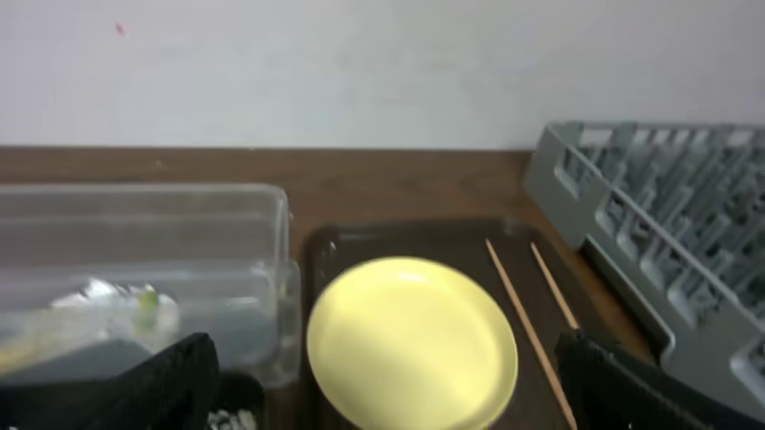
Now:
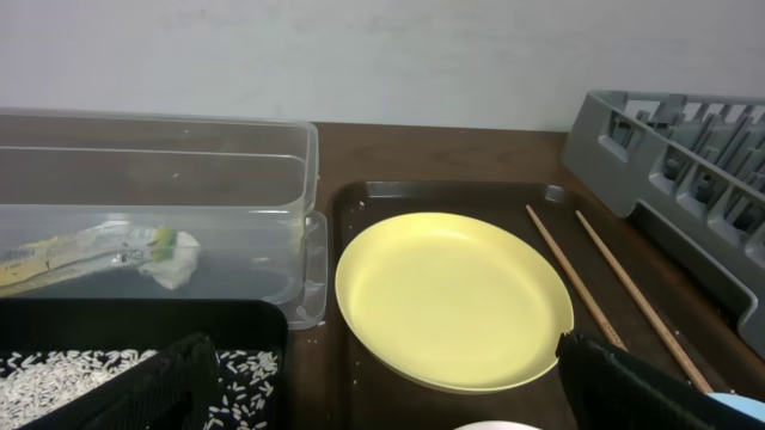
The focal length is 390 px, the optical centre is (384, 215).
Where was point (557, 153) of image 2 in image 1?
[519, 176]
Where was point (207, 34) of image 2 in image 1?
[175, 70]
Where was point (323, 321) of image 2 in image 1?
[297, 377]
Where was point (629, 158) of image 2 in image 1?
[579, 194]
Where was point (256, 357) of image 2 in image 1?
[237, 417]
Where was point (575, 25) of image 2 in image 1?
[536, 55]
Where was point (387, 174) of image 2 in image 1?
[357, 209]
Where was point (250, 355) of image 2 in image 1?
[232, 415]
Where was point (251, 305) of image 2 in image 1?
[230, 377]
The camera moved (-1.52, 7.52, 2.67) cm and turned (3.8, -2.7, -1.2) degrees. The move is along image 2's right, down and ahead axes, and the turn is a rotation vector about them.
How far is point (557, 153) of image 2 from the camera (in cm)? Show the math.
Same point in image 1: (519, 176)
Lens distortion: small
Corrected for the turn = (519, 176) rotated by (-3.8, 2.7, 1.2) degrees = (540, 205)
Disparity in y = 205 − 153 = 52 px
Pixels from centre = 205 − 215 = -10 px
Depth = (focal length × move down − pixels from centre × move ahead) / disparity = (390 × 7.52 − (-10) × 2.67) / 52 = (2932.8 − (-26.7)) / 52 = 2959.5 / 52 = 56.9 cm
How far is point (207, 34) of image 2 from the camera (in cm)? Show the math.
Same point in image 1: (175, 70)
Lens distortion: small
Corrected for the turn = (175, 70) rotated by (-3.8, 2.7, 1.2) degrees = (205, 98)
Disparity in y = 98 − 34 = 64 px
Pixels from centre = 98 − 215 = -117 px
Depth = (focal length × move down − pixels from centre × move ahead) / disparity = (390 × 7.52 − (-117) × 2.67) / 64 = (2932.8 − (-312.39)) / 64 = 3245.19 / 64 = 50.7 cm
